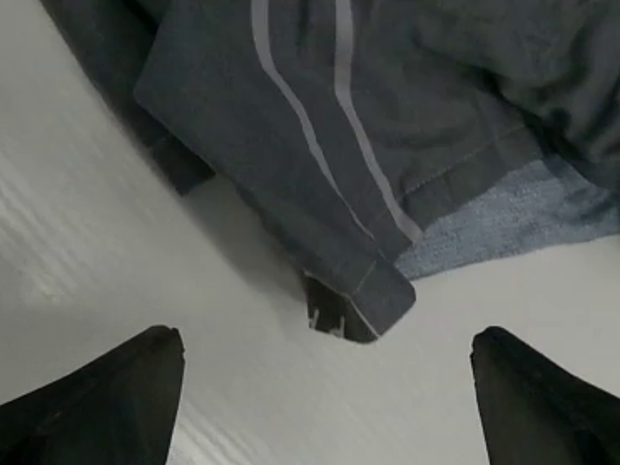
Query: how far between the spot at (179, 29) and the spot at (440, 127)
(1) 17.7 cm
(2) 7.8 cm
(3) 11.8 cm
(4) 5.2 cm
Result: 3
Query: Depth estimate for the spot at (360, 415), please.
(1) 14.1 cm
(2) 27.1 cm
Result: 2
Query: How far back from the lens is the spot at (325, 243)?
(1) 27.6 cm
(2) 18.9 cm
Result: 2
